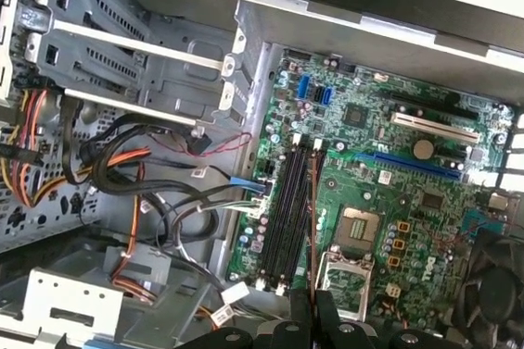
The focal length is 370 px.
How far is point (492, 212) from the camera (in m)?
0.355
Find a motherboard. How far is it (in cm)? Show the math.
Pixel: (396, 150)
Edges: (255, 167), (501, 225)
Apparent size = √((501 - 255)² + (225 - 167)²) = 253 px
Physical size ≈ 24.2 cm
Distance = focal length · physical size / apparent size = 370 · 24.2 / 253 = 35.4 cm
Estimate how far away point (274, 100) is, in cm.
36.1
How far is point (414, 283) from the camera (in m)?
0.378
